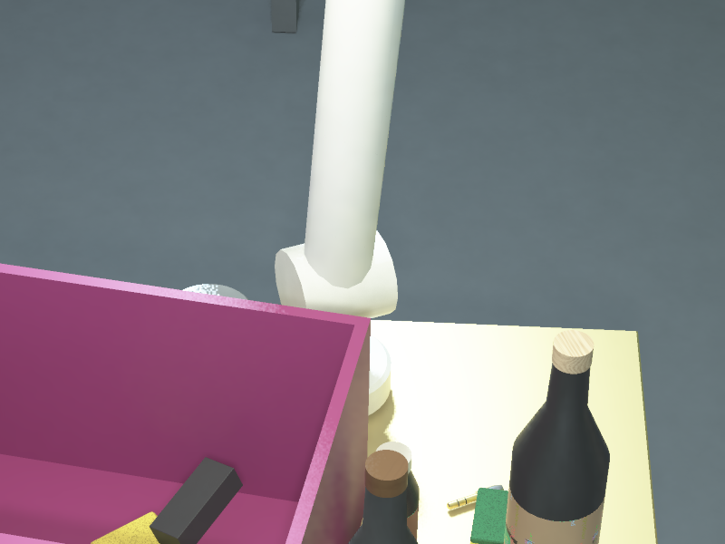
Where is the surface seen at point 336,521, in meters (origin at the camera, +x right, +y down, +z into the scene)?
(-0.021, 0.199, 1.584)

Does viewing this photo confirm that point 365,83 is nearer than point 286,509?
Yes

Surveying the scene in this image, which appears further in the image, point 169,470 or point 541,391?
point 541,391

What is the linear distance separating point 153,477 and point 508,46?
1951 mm

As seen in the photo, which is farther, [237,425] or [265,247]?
[265,247]

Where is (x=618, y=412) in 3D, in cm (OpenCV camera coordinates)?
(23.9, 13.1, 185.0)

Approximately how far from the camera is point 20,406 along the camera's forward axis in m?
1.746

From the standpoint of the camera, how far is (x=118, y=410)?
5.656ft

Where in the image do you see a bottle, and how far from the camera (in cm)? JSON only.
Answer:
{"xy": [560, 458], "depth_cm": 150.8}

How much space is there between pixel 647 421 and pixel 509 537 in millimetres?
1280

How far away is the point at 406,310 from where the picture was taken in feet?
9.871

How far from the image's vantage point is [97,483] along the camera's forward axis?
69.46 inches

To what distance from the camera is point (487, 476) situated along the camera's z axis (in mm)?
1784

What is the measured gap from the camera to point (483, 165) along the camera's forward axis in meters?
3.296

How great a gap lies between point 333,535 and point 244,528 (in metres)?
0.171

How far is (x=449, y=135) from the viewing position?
336.0cm

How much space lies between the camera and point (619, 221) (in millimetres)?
3186

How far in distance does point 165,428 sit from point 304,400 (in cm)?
13.7
